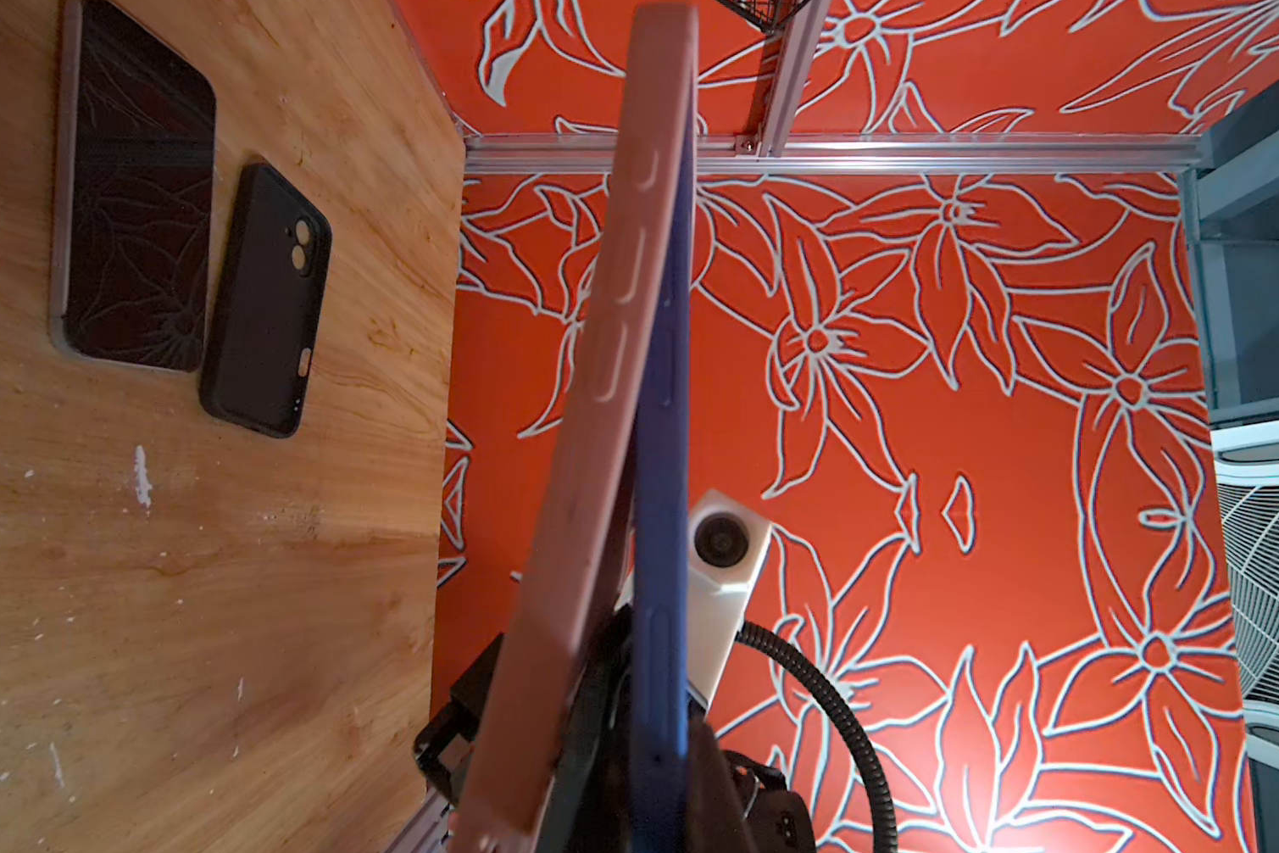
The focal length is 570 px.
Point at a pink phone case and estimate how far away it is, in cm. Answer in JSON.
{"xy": [538, 673], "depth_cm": 7.5}
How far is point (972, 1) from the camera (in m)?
0.545
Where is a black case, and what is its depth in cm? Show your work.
Pixel: (267, 306)
Opposite edges: (245, 426), (290, 184)
Size in the image = sqrt((290 - 245)^2 + (426 - 184)^2) = 246 px
Actual size: about 15.3 cm
Depth = focal length * actual size / size in the image = 570 * 15.3 / 246 = 35.5 cm
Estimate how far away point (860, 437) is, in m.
0.719
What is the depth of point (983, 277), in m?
0.739
